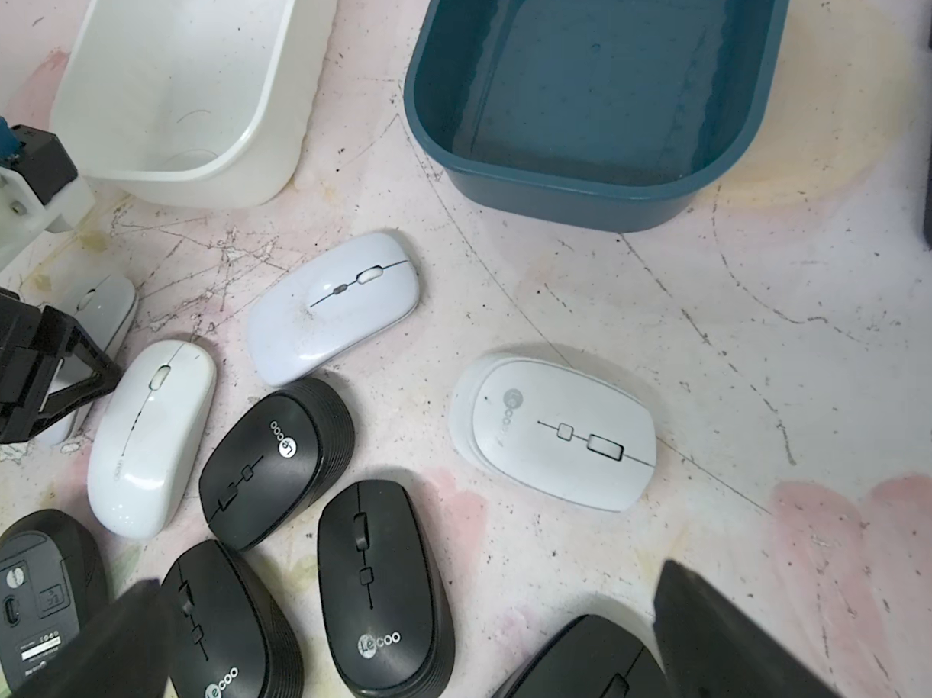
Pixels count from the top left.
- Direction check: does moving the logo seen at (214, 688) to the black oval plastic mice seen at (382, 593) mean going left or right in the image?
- Right
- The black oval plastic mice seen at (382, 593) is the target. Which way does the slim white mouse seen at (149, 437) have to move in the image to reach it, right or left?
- Right
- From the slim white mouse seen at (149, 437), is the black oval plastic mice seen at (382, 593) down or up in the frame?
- Down
